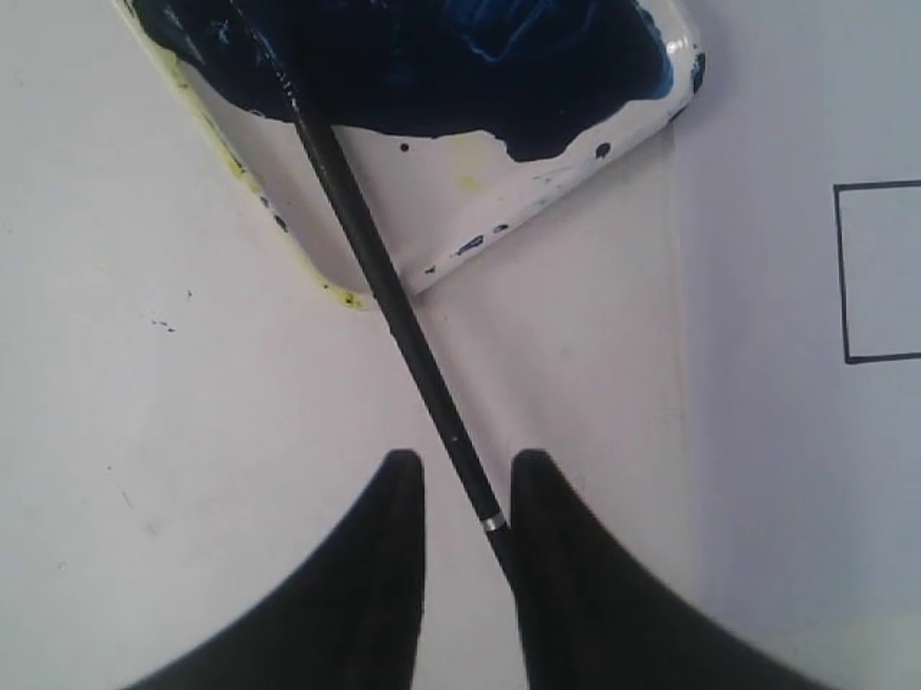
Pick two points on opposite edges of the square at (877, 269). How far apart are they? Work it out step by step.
Physical size ≈ 8.1 cm
Endpoints: (877, 183), (877, 361)
Size in pixels = 361 − 183 = 178 px
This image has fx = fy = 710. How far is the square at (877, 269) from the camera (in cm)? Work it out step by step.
Distance from the camera = focal length × physical size ÷ size in pixels = 710 × 8.1 ÷ 178 = 32.3 cm
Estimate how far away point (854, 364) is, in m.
0.322
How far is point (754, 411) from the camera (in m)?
0.315
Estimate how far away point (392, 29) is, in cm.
29.2
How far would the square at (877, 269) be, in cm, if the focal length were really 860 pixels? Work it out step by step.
Distance from the camera = focal length × physical size ÷ size in pixels = 860 × 8.1 ÷ 178 = 39.1 cm
